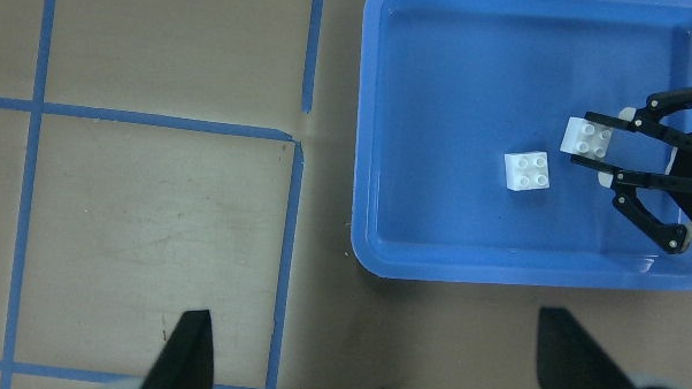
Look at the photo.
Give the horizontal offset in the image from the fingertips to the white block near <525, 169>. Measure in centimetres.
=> 15.3 centimetres to the right
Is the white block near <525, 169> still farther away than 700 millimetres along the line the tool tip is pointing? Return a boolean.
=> false
